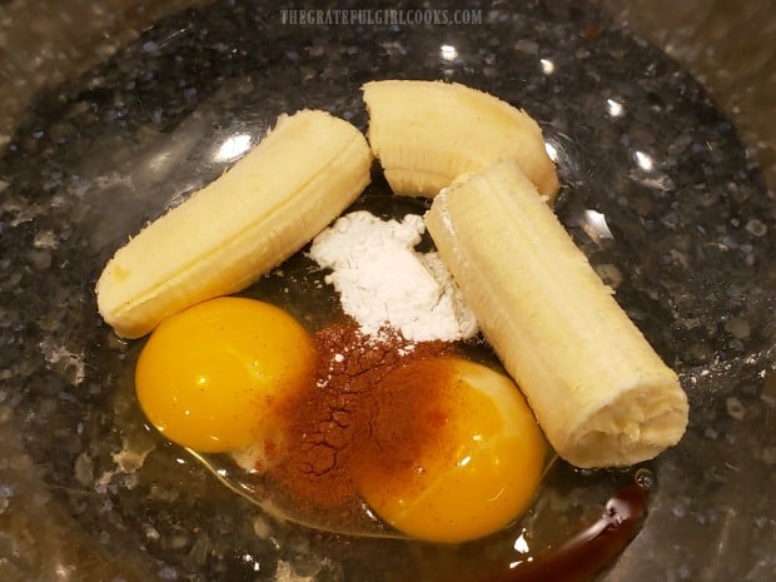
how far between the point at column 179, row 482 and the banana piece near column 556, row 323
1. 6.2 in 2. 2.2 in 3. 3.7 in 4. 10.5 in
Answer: 3
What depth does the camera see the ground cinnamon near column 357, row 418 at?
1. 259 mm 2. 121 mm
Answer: 1
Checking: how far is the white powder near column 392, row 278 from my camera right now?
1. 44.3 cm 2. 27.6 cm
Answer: 2
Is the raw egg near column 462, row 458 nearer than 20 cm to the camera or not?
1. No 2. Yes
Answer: 1
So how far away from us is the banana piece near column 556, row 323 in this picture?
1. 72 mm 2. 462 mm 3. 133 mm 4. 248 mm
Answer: 4
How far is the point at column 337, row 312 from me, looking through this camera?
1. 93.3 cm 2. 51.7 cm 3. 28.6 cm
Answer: 3
